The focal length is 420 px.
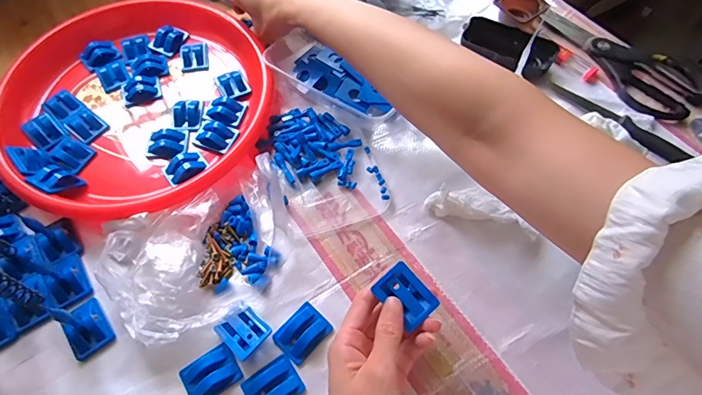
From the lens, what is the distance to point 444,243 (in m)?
0.423

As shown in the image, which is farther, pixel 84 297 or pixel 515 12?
pixel 515 12

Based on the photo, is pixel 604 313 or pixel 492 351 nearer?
pixel 604 313

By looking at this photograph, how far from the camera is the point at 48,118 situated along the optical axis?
45.2 centimetres

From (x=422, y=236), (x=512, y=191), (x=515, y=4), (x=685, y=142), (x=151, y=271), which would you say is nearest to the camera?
(x=512, y=191)

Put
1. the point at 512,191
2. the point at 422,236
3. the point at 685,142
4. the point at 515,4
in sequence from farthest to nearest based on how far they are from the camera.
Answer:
the point at 515,4
the point at 685,142
the point at 422,236
the point at 512,191

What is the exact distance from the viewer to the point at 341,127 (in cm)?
46.7

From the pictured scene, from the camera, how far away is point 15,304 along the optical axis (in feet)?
1.185

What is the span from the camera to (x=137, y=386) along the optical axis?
1.136ft

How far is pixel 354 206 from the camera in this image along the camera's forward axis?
0.432m

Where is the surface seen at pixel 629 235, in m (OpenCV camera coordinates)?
(0.147, 0.020, 0.236)

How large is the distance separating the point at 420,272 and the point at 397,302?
0.263ft

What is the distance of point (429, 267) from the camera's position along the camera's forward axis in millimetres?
409

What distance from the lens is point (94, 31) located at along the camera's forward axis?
1.660ft

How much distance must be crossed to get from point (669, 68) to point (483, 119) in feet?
1.235

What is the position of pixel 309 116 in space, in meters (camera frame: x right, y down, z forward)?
(-0.047, -0.091, 0.471)

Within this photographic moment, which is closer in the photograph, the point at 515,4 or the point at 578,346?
the point at 578,346

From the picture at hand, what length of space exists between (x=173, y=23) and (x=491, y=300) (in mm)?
497

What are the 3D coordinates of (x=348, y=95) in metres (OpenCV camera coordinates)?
(-0.004, -0.120, 0.495)

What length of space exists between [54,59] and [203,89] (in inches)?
7.25

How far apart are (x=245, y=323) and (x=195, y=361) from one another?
0.050 meters

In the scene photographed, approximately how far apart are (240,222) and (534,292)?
11.09 inches

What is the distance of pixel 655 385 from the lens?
0.279 meters
